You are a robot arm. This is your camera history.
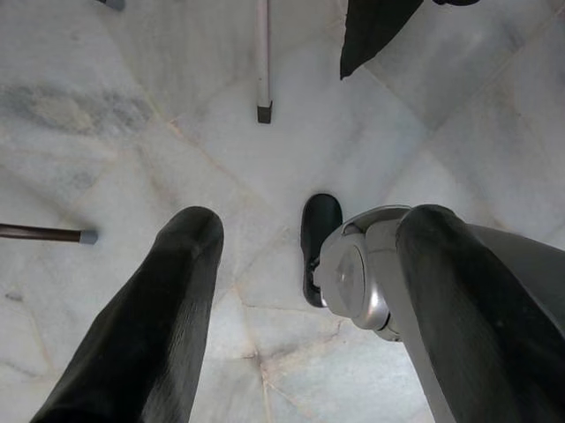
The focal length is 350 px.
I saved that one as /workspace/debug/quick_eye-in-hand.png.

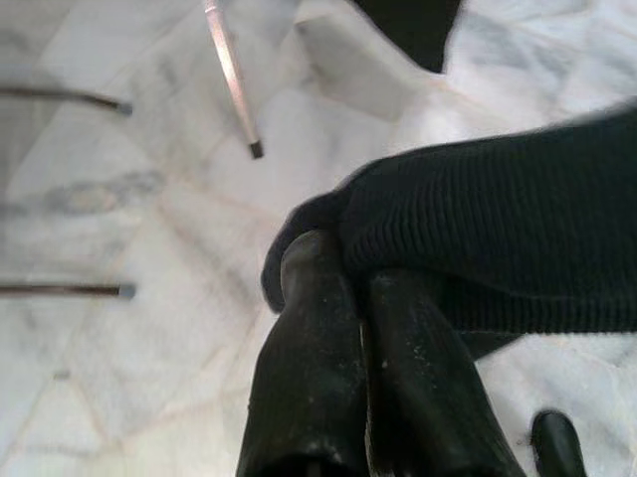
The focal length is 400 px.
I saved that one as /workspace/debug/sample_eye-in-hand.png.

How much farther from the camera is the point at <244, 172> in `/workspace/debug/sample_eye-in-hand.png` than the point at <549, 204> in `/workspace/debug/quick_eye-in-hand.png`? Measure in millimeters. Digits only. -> 200
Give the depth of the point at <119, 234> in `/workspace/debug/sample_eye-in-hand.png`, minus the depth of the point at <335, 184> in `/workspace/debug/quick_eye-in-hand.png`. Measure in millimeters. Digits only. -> 186
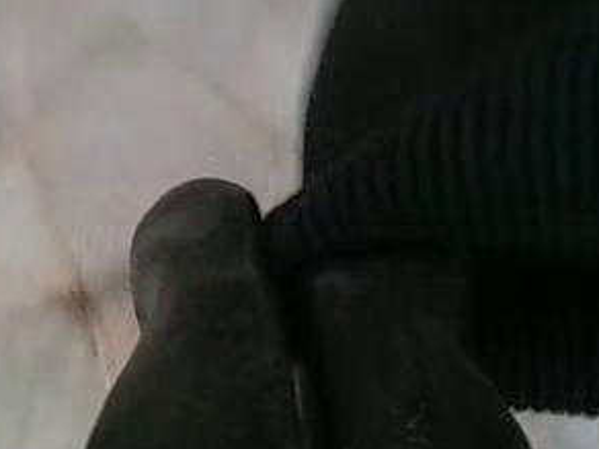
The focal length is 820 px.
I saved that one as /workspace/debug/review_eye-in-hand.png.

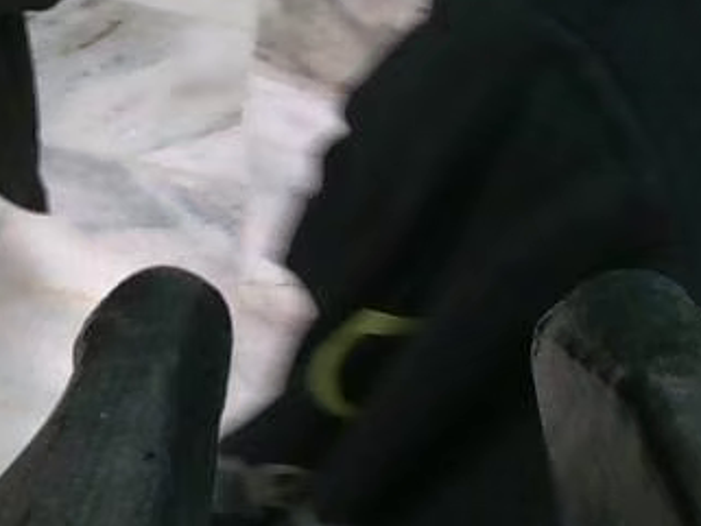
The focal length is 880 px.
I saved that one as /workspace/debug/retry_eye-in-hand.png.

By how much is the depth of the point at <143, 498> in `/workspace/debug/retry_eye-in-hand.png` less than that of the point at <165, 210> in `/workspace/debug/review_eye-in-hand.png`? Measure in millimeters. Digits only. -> 26
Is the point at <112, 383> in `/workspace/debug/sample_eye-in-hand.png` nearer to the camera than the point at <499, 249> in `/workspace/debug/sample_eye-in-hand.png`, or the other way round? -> point at <499, 249> in `/workspace/debug/sample_eye-in-hand.png`
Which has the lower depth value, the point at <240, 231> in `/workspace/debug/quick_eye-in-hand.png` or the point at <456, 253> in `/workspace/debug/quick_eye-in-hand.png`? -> point at <456, 253> in `/workspace/debug/quick_eye-in-hand.png`
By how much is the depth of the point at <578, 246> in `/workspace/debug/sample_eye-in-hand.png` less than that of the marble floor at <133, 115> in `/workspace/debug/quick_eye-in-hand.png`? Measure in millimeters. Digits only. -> 557
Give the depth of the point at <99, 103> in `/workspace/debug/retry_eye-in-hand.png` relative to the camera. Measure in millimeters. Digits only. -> 1191
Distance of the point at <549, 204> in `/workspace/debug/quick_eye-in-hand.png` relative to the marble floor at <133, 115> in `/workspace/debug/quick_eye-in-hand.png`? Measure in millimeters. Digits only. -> 764
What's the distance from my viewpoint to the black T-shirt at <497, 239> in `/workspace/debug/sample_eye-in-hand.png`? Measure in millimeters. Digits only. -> 67
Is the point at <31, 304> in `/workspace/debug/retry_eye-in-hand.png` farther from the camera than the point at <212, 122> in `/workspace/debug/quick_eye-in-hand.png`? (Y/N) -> Y
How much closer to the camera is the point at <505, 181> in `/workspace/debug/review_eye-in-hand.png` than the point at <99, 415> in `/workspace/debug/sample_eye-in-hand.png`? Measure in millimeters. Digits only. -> 633
